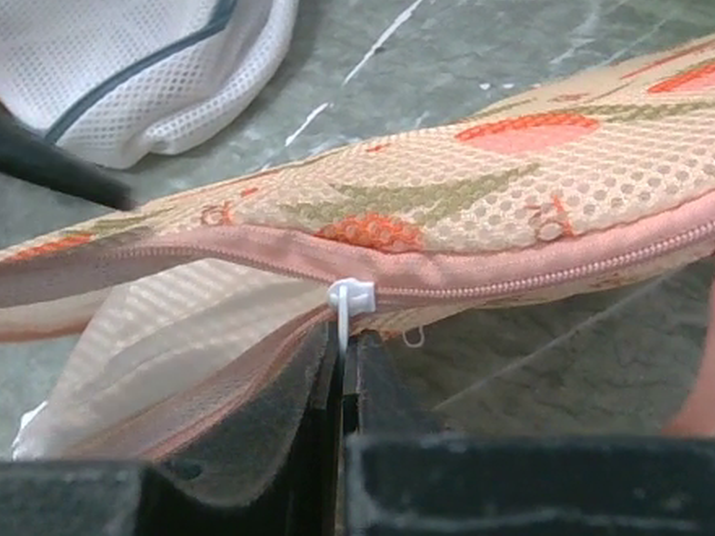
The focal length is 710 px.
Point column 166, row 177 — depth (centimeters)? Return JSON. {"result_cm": 36.8}
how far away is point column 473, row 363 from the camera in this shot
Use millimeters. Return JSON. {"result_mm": 259}
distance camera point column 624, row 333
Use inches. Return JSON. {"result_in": 9.6}
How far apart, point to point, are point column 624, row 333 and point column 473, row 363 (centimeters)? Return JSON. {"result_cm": 5.4}
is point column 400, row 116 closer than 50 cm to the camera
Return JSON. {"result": true}
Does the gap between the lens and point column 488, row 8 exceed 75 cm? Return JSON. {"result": false}
